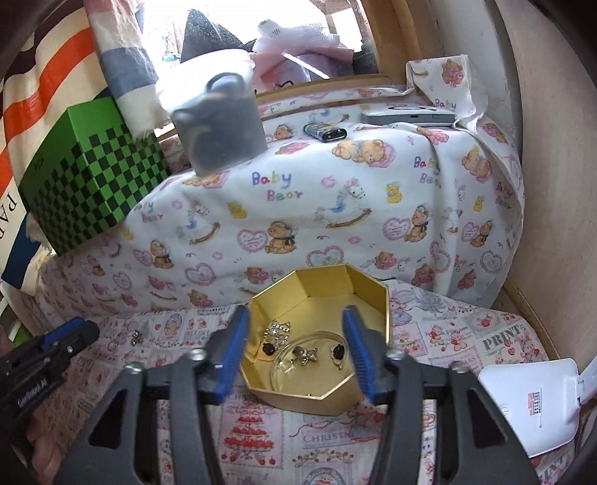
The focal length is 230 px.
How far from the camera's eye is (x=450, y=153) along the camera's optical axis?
0.14 meters

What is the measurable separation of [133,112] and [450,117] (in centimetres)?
31.7

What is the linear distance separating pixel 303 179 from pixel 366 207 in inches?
2.18

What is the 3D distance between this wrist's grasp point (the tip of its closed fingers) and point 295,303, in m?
0.10

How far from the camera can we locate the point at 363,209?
177mm

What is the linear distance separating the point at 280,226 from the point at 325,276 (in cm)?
6.1

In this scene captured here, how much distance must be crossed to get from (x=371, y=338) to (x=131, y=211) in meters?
0.23

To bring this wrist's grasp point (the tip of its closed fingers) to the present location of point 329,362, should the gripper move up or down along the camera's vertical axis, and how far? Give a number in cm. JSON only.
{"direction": "down", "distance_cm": 4.9}

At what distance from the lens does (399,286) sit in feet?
0.72

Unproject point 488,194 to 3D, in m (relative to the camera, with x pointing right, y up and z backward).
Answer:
(0.193, 0.058, -0.165)

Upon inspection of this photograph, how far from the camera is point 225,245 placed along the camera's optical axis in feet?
0.68

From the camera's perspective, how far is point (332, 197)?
0.562ft

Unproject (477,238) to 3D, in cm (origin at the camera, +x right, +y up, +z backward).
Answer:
(20.4, 1.5, -19.9)

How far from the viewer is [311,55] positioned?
0.25 m

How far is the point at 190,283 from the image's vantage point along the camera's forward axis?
233 millimetres

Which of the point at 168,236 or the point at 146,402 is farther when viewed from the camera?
the point at 168,236

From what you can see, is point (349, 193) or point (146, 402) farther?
point (349, 193)

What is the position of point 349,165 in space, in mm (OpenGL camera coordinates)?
(39, 64, -158)

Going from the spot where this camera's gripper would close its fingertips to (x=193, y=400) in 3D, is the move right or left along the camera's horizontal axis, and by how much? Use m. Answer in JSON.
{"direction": "left", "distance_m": 0.031}

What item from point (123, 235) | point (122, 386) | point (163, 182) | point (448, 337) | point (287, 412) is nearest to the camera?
point (122, 386)

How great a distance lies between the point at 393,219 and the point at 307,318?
11.9cm

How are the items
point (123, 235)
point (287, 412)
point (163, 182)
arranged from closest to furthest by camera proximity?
point (287, 412)
point (123, 235)
point (163, 182)

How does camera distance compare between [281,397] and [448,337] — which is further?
[448,337]

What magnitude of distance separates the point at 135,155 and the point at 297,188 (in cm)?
19.2

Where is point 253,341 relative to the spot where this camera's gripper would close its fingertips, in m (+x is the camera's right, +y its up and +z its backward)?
(-0.040, -0.042, -0.058)

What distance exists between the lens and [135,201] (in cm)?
19.3

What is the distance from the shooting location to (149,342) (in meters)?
0.22
